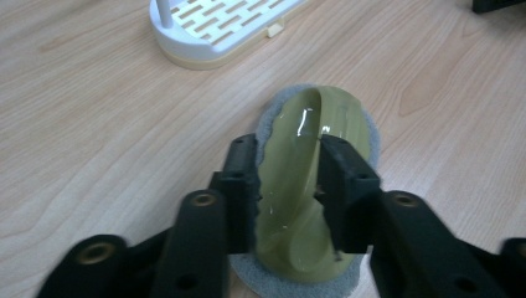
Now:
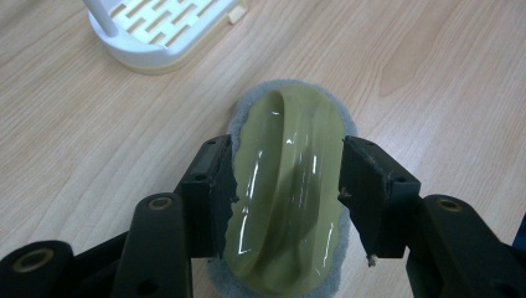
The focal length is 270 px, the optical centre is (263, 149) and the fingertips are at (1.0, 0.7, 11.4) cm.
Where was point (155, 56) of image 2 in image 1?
[202, 50]
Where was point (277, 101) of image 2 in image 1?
[312, 97]
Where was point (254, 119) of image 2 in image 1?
[287, 114]
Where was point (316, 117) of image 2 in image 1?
[350, 116]
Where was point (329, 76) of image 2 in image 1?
[353, 92]
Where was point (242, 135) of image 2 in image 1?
[275, 124]
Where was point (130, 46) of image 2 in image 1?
[182, 38]
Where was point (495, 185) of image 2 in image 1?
[509, 210]
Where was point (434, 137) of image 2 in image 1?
[450, 158]
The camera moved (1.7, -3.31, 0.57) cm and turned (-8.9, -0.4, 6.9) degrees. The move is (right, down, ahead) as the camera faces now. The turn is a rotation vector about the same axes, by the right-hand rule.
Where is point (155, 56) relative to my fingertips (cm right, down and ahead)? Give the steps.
In image 1: (202, 50)
Lens distortion: small
With the camera's turn undone = (202, 50) rotated by (8.9, 0.4, -6.9) degrees = (185, 8)
Shift in y = 8 - 56 = -48 px
Pixels from centre = 8 - 149 = -141 px
Depth = (focal length * move down - pixels from centre * move ahead) / shift = (270 * (-3.31) - (-141) * 0.57) / (-48) = (-893.7 - (-80.37)) / (-48) = -813.33 / (-48) = 16.9 cm
Right of the camera = (x - centre x) * depth / focal length = (155 - 263) * 16.9 / 270 = -6.8 cm
Down from the camera = (y - centre y) * depth / focal length = (56 - 149) * 16.9 / 270 = -5.8 cm
From the fingertips = (right, down, depth) - fingertips = (-6.8, -5.8, 16.9) - (1.0, 0.7, 11.4) = (-7.8, -6.5, 5.5) cm
Between the fingers? no
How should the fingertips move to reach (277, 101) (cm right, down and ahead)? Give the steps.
In image 1: (312, 97)
Lens distortion: small
With the camera's turn undone = (312, 97) rotated by (8.9, 0.4, -6.9) degrees = (307, 46)
Shift in y = 46 - 101 = -55 px
Pixels from centre = 46 - 149 = -103 px
Depth = (focal length * move down - pixels from centre * move ahead) / shift = (270 * (-3.31) - (-103) * 0.57) / (-55) = (-893.7 - (-58.71)) / (-55) = -834.99 / (-55) = 15.2 cm
Right of the camera = (x - centre x) * depth / focal length = (277 - 263) * 15.2 / 270 = 0.8 cm
Down from the camera = (y - centre y) * depth / focal length = (101 - 149) * 15.2 / 270 = -2.7 cm
From the fingertips = (right, down, depth) - fingertips = (0.8, -2.7, 15.2) - (1.0, 0.7, 11.4) = (-0.2, -3.4, 3.8) cm
Between the fingers? no
